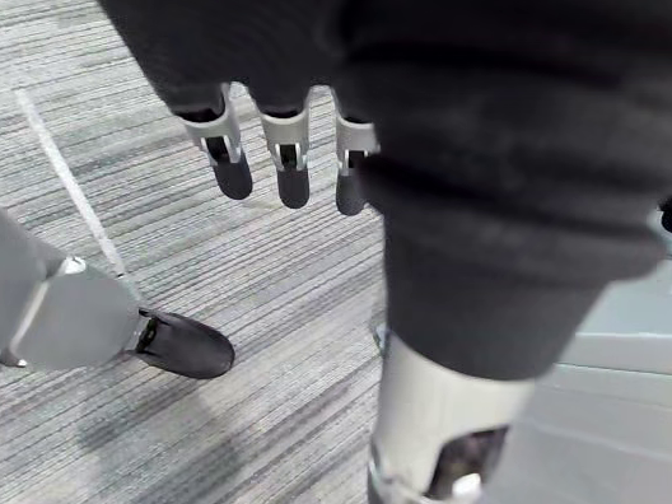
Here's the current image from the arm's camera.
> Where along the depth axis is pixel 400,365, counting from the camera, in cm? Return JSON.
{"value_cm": 7.7}
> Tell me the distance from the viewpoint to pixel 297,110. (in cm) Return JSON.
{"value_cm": 10.7}
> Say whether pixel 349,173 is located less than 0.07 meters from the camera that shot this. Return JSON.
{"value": false}
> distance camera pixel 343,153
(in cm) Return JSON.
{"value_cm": 14.6}
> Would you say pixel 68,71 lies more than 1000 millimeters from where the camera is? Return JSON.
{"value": false}
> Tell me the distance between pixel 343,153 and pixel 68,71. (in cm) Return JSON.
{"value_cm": 58.7}
